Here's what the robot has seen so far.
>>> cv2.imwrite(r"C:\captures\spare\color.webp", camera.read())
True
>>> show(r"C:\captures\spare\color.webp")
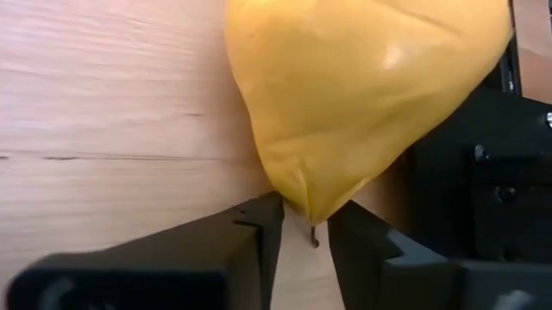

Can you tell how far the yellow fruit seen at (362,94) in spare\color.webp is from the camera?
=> Along the camera's viewing axis, the yellow fruit seen at (362,94) in spare\color.webp is 0.068 meters out.
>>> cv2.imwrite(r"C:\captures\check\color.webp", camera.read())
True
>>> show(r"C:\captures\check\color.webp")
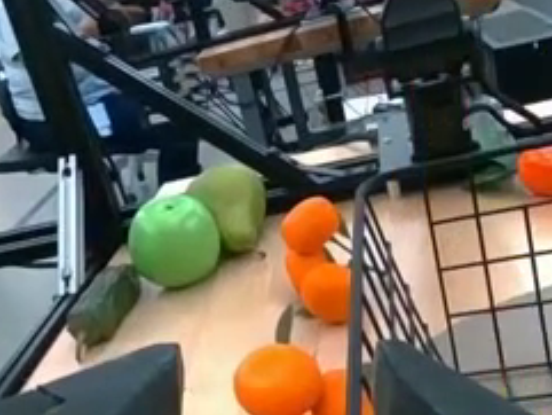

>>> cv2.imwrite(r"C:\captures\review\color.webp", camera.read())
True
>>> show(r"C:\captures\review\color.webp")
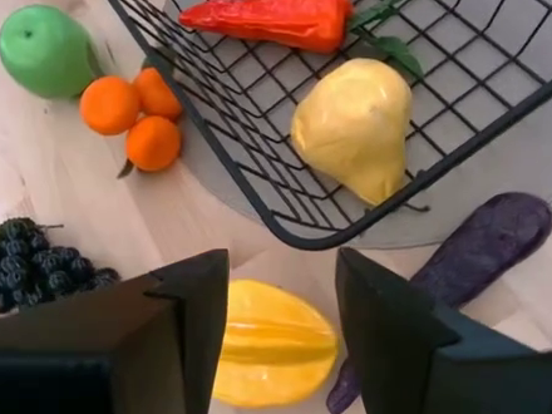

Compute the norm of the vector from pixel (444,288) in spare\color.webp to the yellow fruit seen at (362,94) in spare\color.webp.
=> Pixel (444,288) in spare\color.webp and the yellow fruit seen at (362,94) in spare\color.webp are 0.044 meters apart.
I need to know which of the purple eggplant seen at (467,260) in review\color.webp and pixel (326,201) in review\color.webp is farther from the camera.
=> Of the purple eggplant seen at (467,260) in review\color.webp and pixel (326,201) in review\color.webp, the one sitting further away is pixel (326,201) in review\color.webp.
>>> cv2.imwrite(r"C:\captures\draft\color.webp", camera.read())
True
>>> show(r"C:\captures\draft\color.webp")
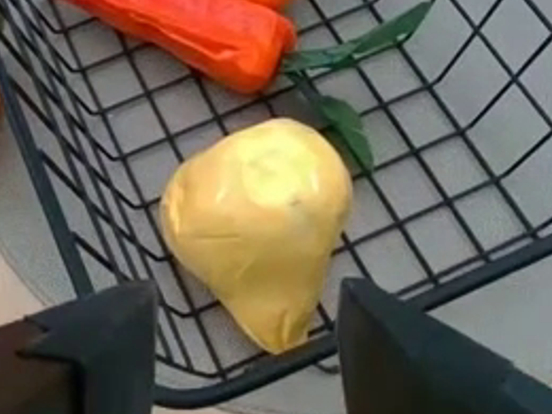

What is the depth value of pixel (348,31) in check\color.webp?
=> Relative to the camera, pixel (348,31) in check\color.webp sits at a depth of 1.773 meters.
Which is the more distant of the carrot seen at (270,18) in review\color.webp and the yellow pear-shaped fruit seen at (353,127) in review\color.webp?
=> Checking the carrot seen at (270,18) in review\color.webp against the yellow pear-shaped fruit seen at (353,127) in review\color.webp, the farther from the camera turns out to be the carrot.
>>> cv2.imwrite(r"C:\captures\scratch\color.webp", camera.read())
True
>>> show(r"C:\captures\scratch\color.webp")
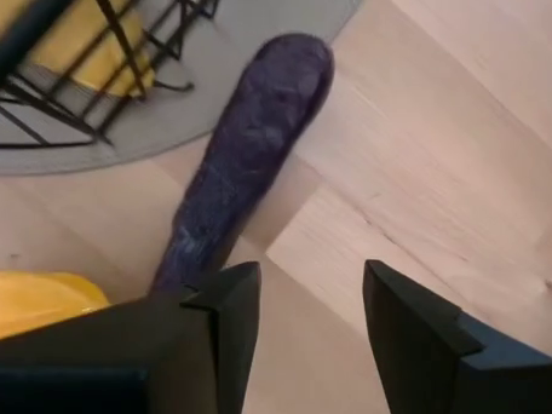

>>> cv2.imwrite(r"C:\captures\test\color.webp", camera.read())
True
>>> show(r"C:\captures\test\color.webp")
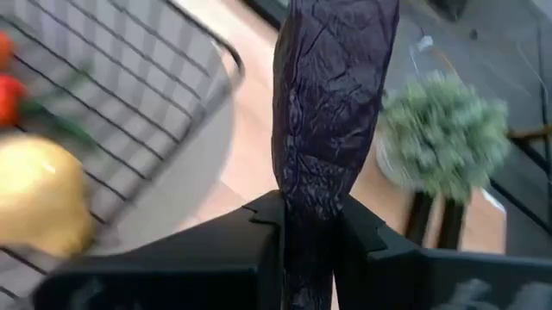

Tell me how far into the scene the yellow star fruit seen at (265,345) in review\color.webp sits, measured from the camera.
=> Measured from the camera, the yellow star fruit seen at (265,345) in review\color.webp is 0.206 meters away.
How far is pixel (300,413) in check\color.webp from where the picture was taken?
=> The depth of pixel (300,413) in check\color.webp is 0.363 meters.
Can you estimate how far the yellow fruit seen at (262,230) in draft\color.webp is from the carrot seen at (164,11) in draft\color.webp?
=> In the real scene, the carrot seen at (164,11) in draft\color.webp and the yellow fruit seen at (262,230) in draft\color.webp are separated by 0.140 meters, point to point.
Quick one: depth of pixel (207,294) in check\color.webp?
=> Relative to the camera, pixel (207,294) in check\color.webp sits at a depth of 0.615 meters.
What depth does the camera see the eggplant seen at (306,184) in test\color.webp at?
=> From the lens, the eggplant seen at (306,184) in test\color.webp is about 0.076 meters away.
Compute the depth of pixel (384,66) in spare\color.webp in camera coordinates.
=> Pixel (384,66) in spare\color.webp is at a depth of 0.065 meters.
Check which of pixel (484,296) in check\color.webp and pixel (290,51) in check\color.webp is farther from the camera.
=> In terms of distance to the camera, between pixel (484,296) in check\color.webp and pixel (290,51) in check\color.webp the larger belongs to pixel (290,51) in check\color.webp.
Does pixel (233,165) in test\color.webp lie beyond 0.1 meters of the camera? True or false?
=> true
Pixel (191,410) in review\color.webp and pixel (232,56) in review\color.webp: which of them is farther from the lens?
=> Checking pixel (191,410) in review\color.webp against pixel (232,56) in review\color.webp, the farther from the camera turns out to be pixel (232,56) in review\color.webp.
